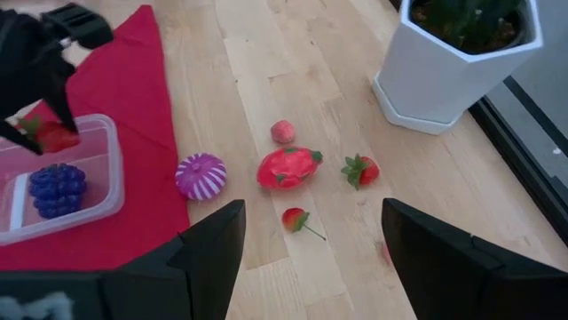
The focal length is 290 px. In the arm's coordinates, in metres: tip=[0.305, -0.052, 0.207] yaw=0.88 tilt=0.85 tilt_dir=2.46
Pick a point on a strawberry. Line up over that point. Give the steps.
Strawberry: at (360, 169)
Going straight down, the gripper lands at: (297, 277)
Error right in the image ~ 0.073 m
Error up in the image ~ 0.112 m
Image right, in the arm's axes = (cos(yaw), sin(yaw)) = (cos(0.88), sin(0.88)) = (0.637, 0.771)
Image up, in the arm's axes = (-sin(yaw), cos(yaw)) = (-0.771, 0.637)
Move = error right * image right + error up * image up = 0.073 * (0.637, 0.771) + 0.112 * (-0.771, 0.637) = (-0.040, 0.128) m
Goal = tip + move = (0.305, -0.052) + (-0.040, 0.128) = (0.265, 0.076) m
Distance to move = sqrt((-0.040)**2 + 0.128**2) = 0.134 m
Already lined up (within 0.02 m)? 0.134 >= 0.02, so no
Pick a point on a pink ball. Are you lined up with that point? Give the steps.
Pink ball: at (283, 132)
Going straight down, the gripper lands at: (297, 277)
Error right in the image ~ -0.016 m
Error up in the image ~ 0.166 m
Image right, in the arm's axes = (cos(yaw), sin(yaw)) = (cos(0.88), sin(0.88)) = (0.637, 0.771)
Image up, in the arm's axes = (-sin(yaw), cos(yaw)) = (-0.771, 0.637)
Move = error right * image right + error up * image up = -0.016 * (0.637, 0.771) + 0.166 * (-0.771, 0.637) = (-0.138, 0.093) m
Goal = tip + move = (0.305, -0.052) + (-0.138, 0.093) = (0.167, 0.041) m
Distance to move = sqrt((-0.138)**2 + 0.093**2) = 0.166 m
Lined up (within 0.02 m)? 0.166 >= 0.02, so no
